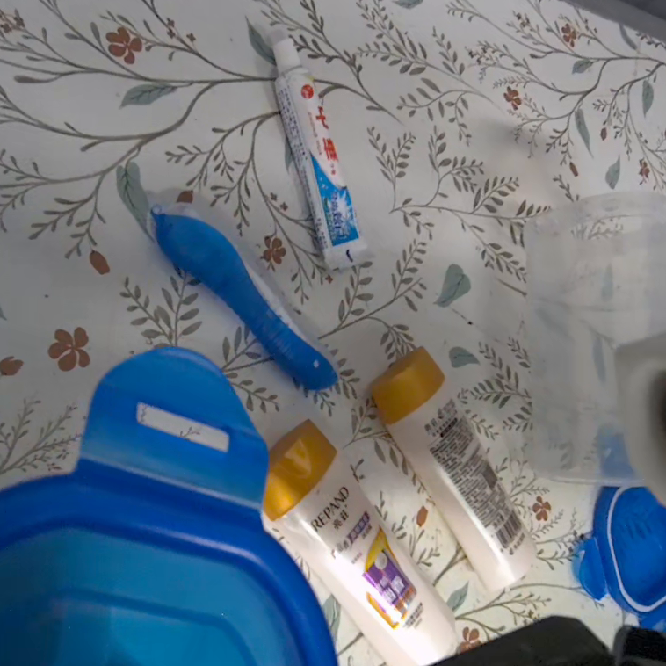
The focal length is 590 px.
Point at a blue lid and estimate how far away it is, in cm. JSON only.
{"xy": [630, 561], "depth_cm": 37.2}
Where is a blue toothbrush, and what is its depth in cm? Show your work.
Position in the image: (203, 253)
Endpoints: (154, 207), (336, 382)
Apparent size = √((336 - 154)² + (382 - 207)²) = 252 px
True size ≈ 10.7 cm
Depth = focal length × true size / apparent size = 590 × 10.7 / 252 = 25.1 cm
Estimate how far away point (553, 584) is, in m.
0.34
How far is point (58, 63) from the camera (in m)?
0.25
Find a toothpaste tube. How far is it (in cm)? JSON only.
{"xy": [343, 249], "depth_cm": 29.5}
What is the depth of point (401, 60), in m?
0.34
